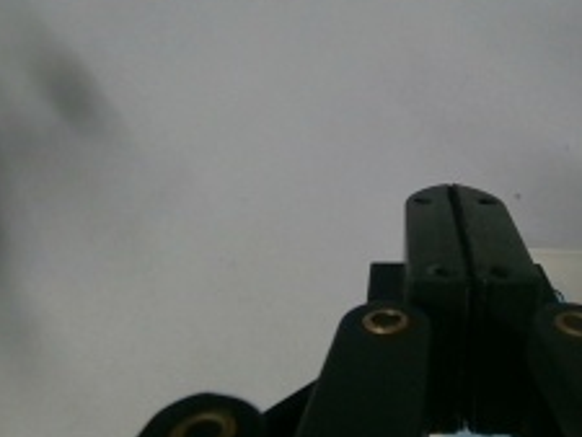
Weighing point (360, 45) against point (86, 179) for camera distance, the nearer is point (360, 45).
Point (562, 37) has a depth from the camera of seventeen centimetres.
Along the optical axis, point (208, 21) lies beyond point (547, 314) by twenty centimetres.
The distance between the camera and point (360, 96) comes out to twenty-one centimetres.
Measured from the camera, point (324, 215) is twenty centimetres away.
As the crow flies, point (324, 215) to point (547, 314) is fourteen centimetres.
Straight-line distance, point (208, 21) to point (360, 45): eight centimetres.
